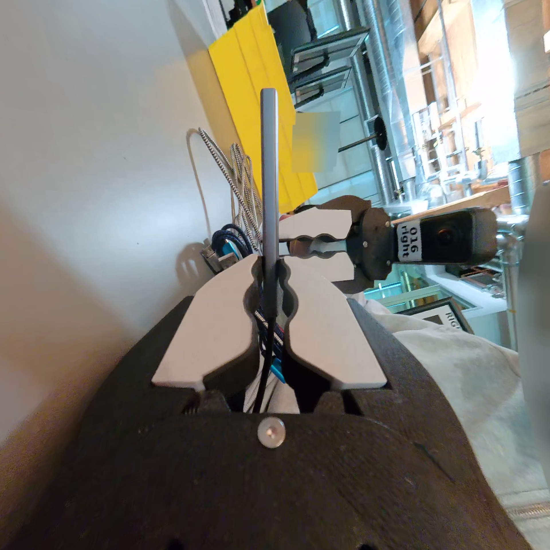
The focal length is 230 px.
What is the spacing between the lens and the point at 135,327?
0.098 meters

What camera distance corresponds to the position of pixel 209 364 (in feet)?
0.223

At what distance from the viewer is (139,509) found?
1.57 inches

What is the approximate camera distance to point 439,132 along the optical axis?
12.512ft

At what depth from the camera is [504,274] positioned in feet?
7.812

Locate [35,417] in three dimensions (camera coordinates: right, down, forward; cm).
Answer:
(-6.3, 3.8, 6.1)

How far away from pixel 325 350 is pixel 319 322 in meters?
0.012

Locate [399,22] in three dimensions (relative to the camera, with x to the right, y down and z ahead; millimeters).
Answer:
(1966, -3984, 3645)

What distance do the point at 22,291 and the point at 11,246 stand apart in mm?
13

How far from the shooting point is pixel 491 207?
2.614 metres

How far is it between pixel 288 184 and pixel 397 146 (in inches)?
217.86

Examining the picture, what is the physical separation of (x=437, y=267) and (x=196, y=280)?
501.7 centimetres

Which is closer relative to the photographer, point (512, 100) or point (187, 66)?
point (187, 66)

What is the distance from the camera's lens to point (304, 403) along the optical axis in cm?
15.5

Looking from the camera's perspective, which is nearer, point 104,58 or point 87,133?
point 87,133

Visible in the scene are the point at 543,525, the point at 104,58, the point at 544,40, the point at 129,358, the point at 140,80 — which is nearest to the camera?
the point at 129,358

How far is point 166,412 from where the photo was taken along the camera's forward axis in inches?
2.25

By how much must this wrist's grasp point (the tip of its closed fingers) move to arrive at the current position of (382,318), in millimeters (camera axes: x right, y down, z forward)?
(195, 88, 271)

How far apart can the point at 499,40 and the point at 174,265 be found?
10.534ft

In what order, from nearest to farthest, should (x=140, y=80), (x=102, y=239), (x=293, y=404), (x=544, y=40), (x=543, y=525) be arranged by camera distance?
(x=102, y=239) → (x=140, y=80) → (x=543, y=525) → (x=293, y=404) → (x=544, y=40)

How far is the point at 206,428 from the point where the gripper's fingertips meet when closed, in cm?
10.4

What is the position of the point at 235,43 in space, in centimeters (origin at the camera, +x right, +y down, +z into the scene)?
(-6.1, -35.6, 35.6)

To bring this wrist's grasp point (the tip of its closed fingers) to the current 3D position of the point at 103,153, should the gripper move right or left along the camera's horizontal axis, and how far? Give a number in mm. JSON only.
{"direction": "left", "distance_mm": 79}

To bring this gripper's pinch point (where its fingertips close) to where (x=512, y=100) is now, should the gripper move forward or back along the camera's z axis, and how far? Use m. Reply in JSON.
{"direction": "forward", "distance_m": 1.787}

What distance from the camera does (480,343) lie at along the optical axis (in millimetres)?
342

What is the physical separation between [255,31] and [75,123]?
393mm

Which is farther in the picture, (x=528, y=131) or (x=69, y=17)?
(x=528, y=131)
